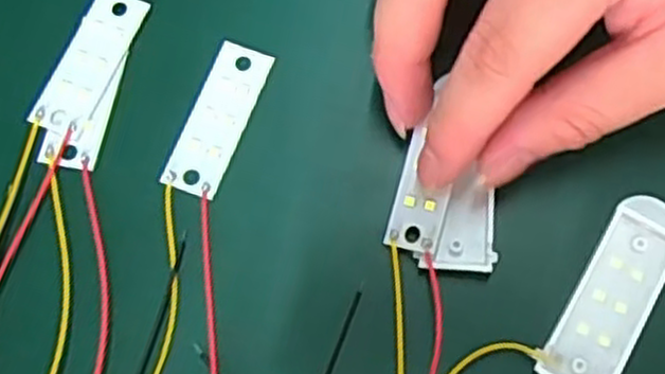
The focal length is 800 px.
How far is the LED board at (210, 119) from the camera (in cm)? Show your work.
Edge pixels: (248, 48), (183, 192)
True span ≈ 4.6 cm
Span in pixels = √((248 − 183)² + (192 − 48)²) = 158 px
Distance = focal length × true span / span in pixels = 800 × 4.6 / 158 = 23.3 cm
